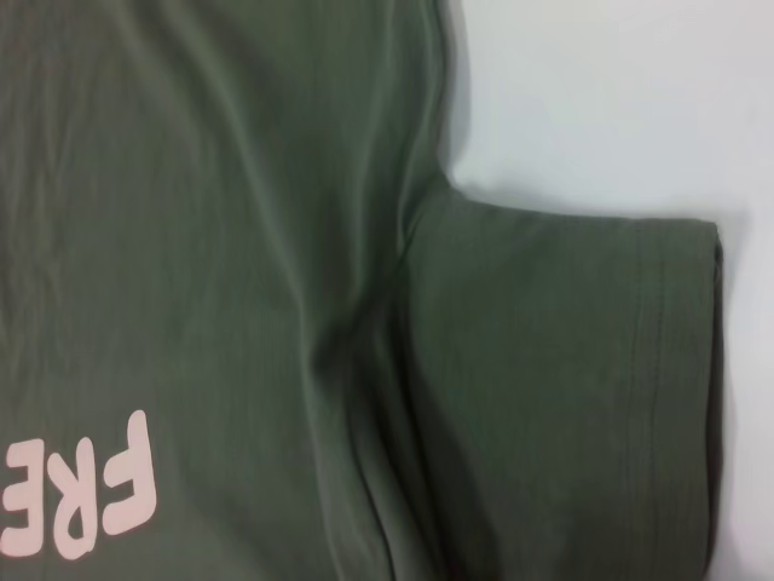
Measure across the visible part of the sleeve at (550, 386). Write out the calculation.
Real size: about 9.2 cm
Endpoints: (412, 385), (716, 388)
Size in the image = sqrt((716 - 412)^2 + (388 - 385)^2) = 304 px
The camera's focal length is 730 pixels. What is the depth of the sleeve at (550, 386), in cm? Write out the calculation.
Depth = focal length * real size / size in the image = 730 * 9.2 / 304 = 22.1 cm
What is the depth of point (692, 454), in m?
0.196
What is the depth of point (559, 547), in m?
0.212
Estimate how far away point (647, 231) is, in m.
0.210
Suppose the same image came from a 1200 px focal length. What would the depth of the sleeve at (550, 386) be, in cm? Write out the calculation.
Depth = focal length * real size / size in the image = 1200 * 9.2 / 304 = 36.3 cm
